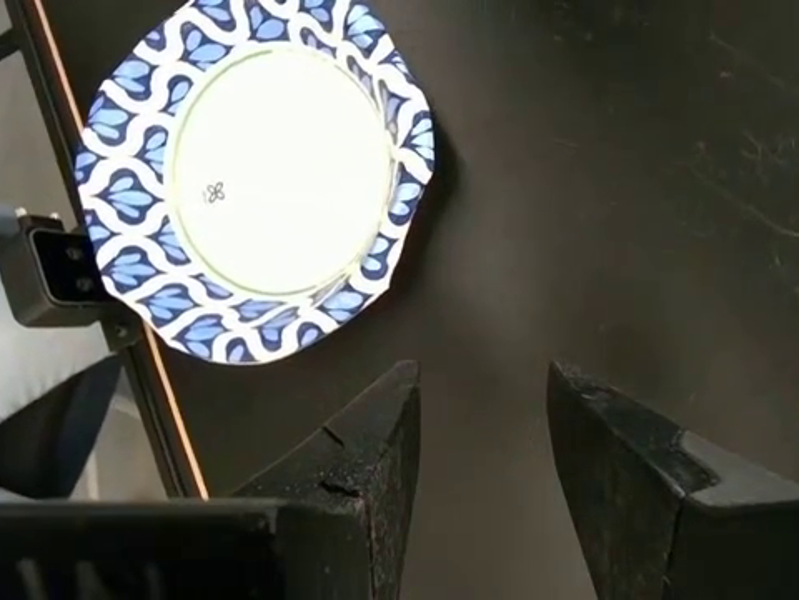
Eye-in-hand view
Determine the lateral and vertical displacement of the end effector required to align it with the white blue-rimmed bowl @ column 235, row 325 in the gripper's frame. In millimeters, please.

Go 112 millimeters left and 49 millimeters down.

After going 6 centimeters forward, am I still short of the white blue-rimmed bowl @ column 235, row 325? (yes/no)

yes

